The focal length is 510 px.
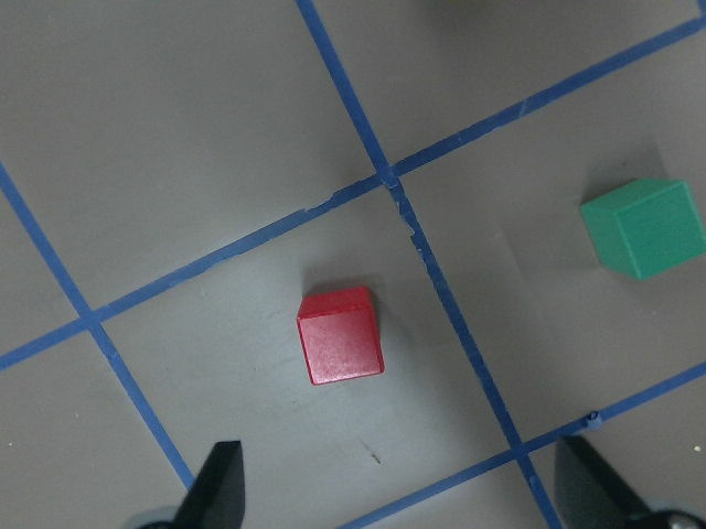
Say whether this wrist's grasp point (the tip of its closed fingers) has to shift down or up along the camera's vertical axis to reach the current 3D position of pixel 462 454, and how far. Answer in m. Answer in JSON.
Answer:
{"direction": "down", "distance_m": 0.090}

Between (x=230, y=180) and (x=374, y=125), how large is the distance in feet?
0.350

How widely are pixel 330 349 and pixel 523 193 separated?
0.570ft

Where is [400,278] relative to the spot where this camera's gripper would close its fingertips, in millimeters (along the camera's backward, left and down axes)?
(-211, -20, -49)

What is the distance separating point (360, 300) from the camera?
13.23 inches

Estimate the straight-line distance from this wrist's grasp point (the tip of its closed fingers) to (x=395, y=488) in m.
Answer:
0.272

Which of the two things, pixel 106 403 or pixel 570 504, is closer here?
pixel 570 504

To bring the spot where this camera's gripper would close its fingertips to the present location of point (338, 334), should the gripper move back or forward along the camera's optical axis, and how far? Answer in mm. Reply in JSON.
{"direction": "forward", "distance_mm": 166}

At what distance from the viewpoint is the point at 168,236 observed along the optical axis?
1.184 ft

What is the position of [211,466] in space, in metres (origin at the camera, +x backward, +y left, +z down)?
(-0.129, 0.037, 0.051)

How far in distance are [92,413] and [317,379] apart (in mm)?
184

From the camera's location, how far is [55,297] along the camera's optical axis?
367 millimetres

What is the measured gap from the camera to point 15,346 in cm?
37.3

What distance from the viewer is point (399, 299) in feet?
1.229

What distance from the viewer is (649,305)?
1.244ft

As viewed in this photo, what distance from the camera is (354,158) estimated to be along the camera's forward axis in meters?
0.354

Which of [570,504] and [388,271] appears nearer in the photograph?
[570,504]

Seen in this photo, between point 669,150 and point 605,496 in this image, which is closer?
point 605,496

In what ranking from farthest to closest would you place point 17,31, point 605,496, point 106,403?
1. point 106,403
2. point 17,31
3. point 605,496

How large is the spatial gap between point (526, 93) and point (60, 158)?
0.321 meters

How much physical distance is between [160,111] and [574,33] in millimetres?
282

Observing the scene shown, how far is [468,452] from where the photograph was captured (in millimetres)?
399

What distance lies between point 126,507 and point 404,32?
410 millimetres

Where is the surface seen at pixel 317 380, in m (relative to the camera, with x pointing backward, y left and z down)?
(-0.336, 0.026, 0.075)

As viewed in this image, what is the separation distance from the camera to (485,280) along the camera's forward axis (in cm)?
37.3

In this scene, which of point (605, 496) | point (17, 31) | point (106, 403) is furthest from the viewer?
point (106, 403)

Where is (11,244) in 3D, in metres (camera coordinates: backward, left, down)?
(-0.359, 0.242, -0.016)
